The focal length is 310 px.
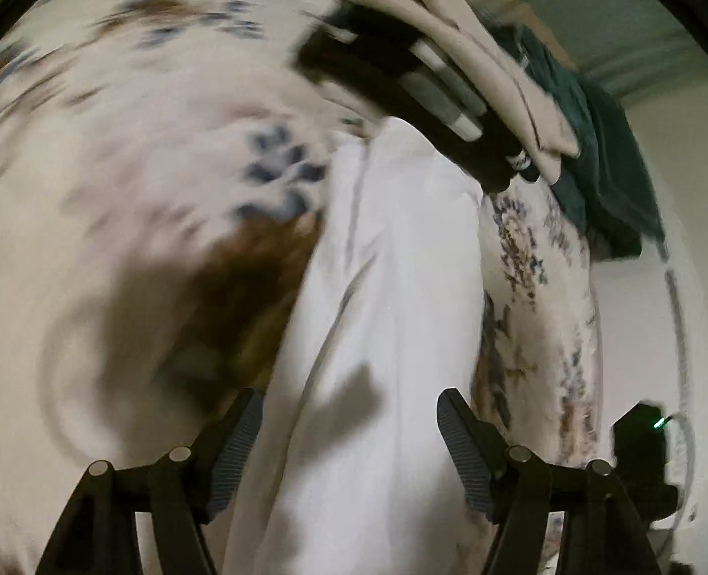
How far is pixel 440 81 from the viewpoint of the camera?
0.811ft

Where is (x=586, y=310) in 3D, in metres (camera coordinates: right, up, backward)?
(0.663, -0.053, -0.679)

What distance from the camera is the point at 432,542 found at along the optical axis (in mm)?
189

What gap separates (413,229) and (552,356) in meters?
0.394

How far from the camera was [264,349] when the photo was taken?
6.90 inches

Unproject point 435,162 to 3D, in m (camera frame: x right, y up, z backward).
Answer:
(0.098, 0.152, -0.337)

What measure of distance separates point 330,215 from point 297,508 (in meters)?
0.195

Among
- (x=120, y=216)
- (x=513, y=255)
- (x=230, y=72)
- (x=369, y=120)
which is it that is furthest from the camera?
(x=513, y=255)

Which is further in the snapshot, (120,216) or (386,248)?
(386,248)

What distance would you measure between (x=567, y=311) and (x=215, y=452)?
719 millimetres

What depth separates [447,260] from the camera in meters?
0.295

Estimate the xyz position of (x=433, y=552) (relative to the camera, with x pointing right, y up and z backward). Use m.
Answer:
(0.074, -0.235, -0.188)

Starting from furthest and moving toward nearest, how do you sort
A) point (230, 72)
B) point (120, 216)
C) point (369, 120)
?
point (369, 120)
point (230, 72)
point (120, 216)

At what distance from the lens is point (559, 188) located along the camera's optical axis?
651 millimetres

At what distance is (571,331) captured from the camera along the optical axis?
0.552m

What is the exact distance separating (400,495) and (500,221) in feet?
1.358

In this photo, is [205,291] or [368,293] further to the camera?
[368,293]

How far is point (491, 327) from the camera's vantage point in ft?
1.114

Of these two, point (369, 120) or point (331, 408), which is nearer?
point (331, 408)

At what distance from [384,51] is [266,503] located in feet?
1.226

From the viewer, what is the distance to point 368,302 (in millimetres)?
214

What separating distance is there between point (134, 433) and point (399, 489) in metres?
0.182

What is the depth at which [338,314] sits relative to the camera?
0.200 m
